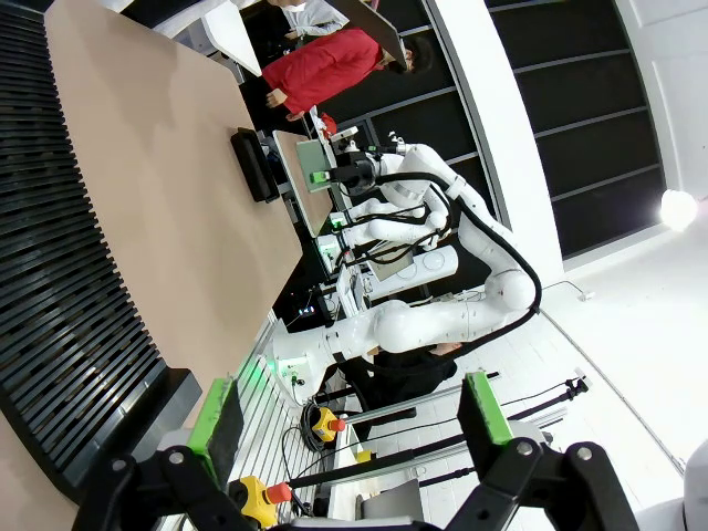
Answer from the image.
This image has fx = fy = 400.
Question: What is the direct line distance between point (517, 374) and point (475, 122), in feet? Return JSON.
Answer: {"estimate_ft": 9.5}

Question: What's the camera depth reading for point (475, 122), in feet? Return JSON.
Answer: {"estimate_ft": 14.5}

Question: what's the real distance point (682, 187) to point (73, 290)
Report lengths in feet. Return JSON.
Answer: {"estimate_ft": 21.0}

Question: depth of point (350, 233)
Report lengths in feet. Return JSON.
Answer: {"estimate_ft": 7.1}

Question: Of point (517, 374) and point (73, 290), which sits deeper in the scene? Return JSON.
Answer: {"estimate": "point (517, 374)"}

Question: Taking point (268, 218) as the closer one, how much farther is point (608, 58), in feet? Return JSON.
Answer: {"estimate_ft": 10.1}

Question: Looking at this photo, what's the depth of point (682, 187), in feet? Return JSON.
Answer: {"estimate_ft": 13.9}

